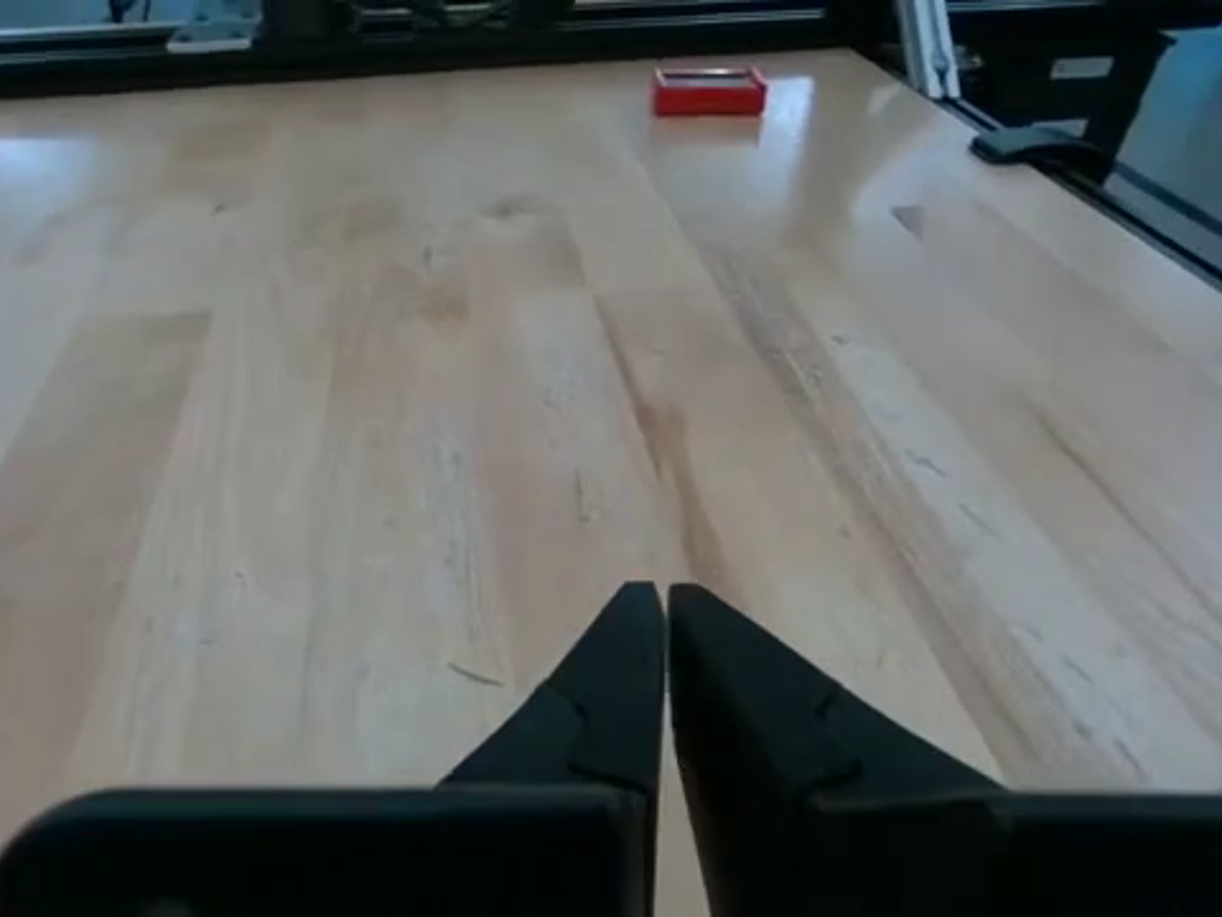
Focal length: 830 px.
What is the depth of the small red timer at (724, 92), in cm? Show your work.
Real size ≈ 5.9 cm
Endpoints: (655, 92), (765, 92)
Size in pixels = 765 − 655 = 110 px
Depth = focal length × real size ÷ size in pixels = 830 × 5.9 ÷ 110 = 44.5 cm
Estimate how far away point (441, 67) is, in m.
0.52
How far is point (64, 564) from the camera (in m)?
0.21
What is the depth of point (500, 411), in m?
0.25
